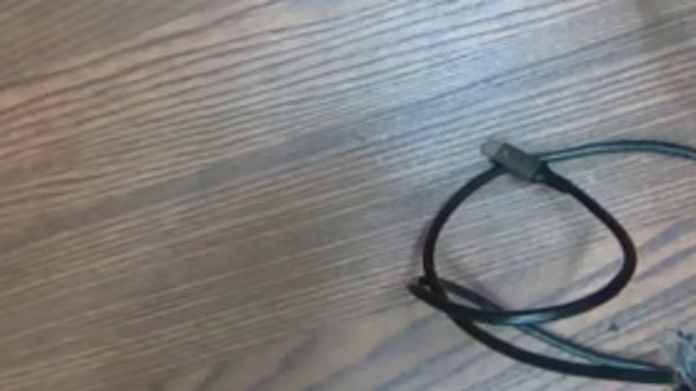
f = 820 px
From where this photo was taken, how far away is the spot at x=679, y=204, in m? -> 0.391 m.
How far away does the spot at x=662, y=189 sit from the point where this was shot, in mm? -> 391 mm.
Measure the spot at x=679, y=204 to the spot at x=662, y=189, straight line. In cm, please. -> 1.0 cm.
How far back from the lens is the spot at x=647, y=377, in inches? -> 15.6 in.
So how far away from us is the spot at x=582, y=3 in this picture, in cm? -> 38.6 cm.
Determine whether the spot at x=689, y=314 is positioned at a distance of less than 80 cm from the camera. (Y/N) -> Y.
